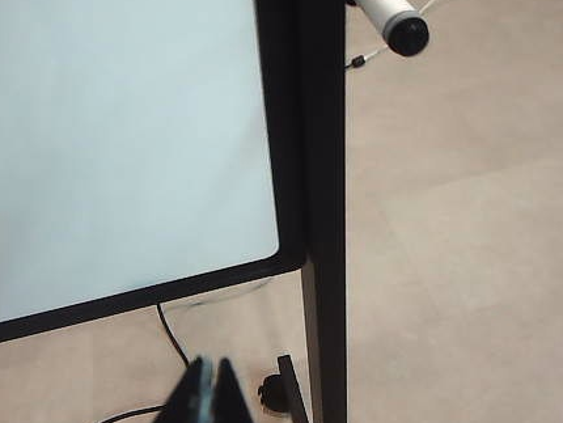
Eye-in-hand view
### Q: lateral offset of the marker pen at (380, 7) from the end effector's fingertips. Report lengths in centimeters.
right: 4.8 cm

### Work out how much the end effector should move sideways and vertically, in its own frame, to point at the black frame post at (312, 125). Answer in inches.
right: 1.0 in; down: 2.5 in

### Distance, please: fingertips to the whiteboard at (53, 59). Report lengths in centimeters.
18.9 cm

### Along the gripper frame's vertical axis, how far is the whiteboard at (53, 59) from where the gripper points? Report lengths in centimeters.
down: 2.2 cm

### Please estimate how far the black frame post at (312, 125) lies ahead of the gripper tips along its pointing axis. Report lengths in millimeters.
187 mm

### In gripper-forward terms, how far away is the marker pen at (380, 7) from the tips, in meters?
0.157 m

